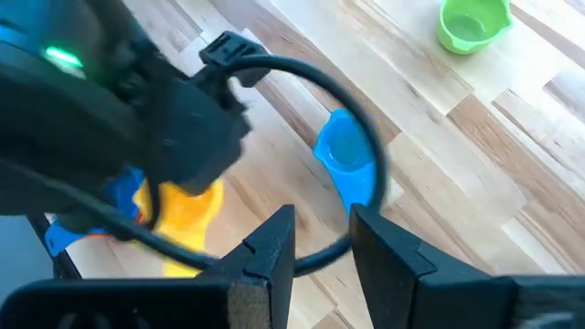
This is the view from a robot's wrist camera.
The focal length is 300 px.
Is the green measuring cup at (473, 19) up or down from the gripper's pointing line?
Up.

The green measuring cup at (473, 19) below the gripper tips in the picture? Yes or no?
No.

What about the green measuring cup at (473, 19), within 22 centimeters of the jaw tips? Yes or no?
No.

